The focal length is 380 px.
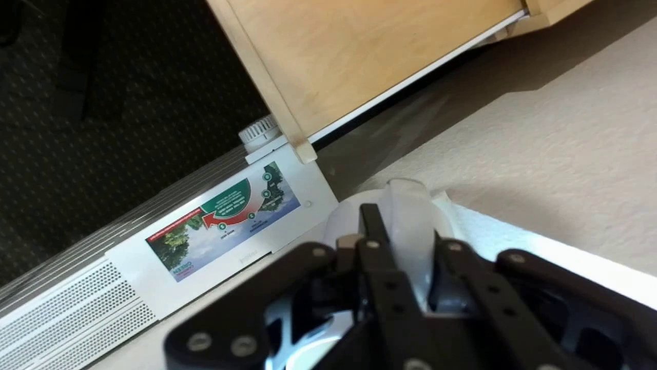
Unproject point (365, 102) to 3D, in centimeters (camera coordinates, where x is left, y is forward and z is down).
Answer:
(-4.3, 44.2, -10.0)

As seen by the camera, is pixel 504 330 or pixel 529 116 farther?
pixel 529 116

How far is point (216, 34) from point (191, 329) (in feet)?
3.724

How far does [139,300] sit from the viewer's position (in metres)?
0.540

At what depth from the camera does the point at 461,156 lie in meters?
0.501

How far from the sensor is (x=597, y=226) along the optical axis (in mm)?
271

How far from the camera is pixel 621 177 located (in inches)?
12.02

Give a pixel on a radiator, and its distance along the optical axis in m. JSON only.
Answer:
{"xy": [129, 277], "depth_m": 0.530}

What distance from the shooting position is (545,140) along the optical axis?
0.426 m

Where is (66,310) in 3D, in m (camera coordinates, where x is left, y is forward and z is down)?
(0.364, 0.524, 0.171)

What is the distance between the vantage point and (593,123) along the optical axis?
0.405 metres

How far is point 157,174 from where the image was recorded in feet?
3.673

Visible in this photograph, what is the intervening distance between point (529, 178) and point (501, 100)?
302 mm

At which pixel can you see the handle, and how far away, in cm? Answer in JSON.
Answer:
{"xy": [409, 225], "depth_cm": 14.6}

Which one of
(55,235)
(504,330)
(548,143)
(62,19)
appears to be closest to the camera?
(504,330)

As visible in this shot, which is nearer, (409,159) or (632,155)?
(632,155)

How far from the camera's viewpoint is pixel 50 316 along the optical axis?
0.520 metres

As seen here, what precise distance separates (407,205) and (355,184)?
0.455 m

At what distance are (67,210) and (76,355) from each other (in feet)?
2.261
